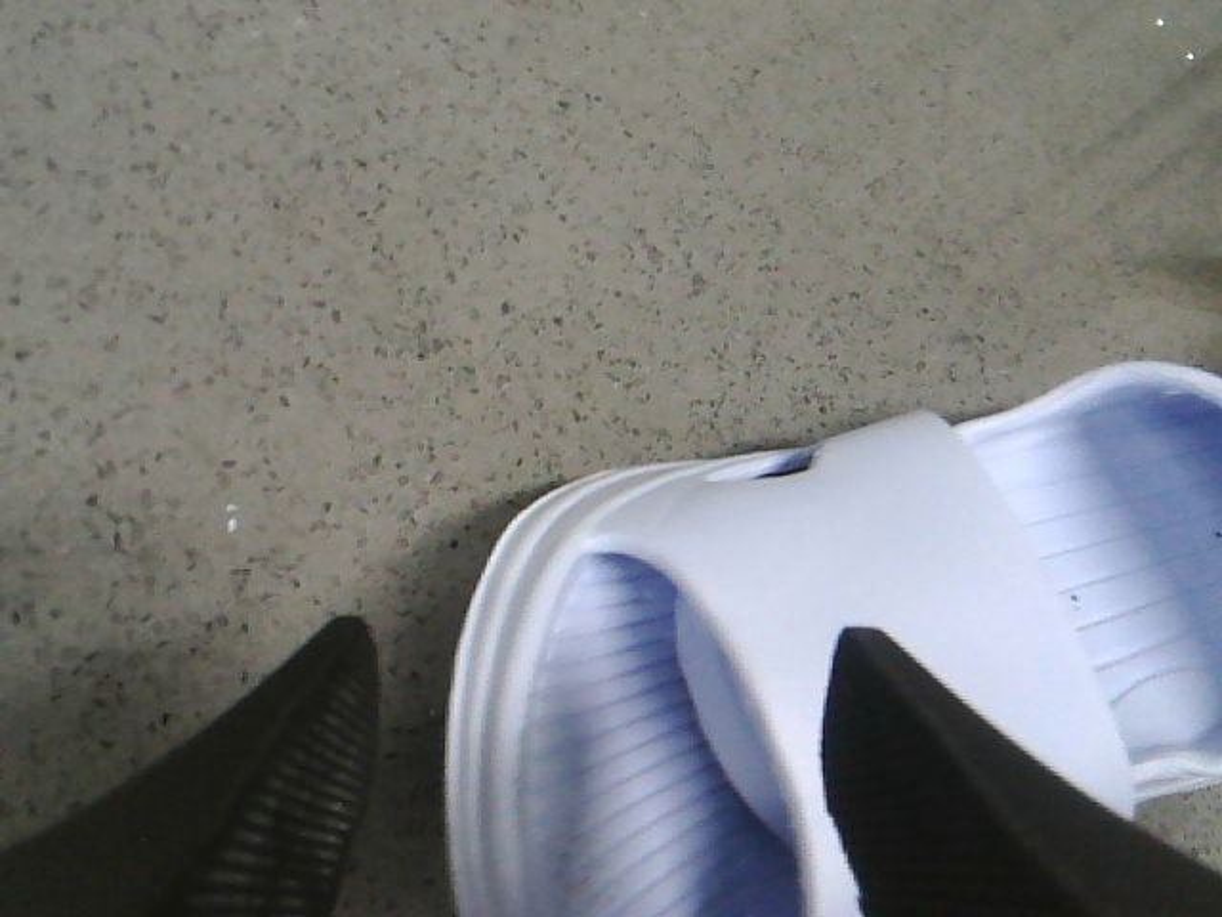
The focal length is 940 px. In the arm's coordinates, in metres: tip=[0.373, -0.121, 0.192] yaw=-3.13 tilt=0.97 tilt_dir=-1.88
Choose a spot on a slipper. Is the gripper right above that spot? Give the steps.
Slipper: at (663, 610)
Spot straight below the gripper: (478, 755)
Error right in the picture: about 0.032 m
Error up in the picture: about 0.029 m
Picture right, in the arm's axes = (cos(yaw), sin(yaw)) = (cos(-3.13), sin(-3.13)) = (-1.000, -0.012)
Picture up, in the arm's axes = (-sin(yaw), cos(yaw)) = (0.012, -1.000)
Move = error right * picture right + error up * picture up = 0.032 * (-1.000, -0.012) + 0.029 * (0.012, -1.000) = (-0.032, -0.029) m
Target = tip + move = (0.373, -0.121) + (-0.032, -0.029) = (0.341, -0.150) m
Length of the move = sqrt((-0.032)^2 + (-0.029)^2) = 0.043 m
Lined up (within 0.02 m)? 0.043 >= 0.02, so no
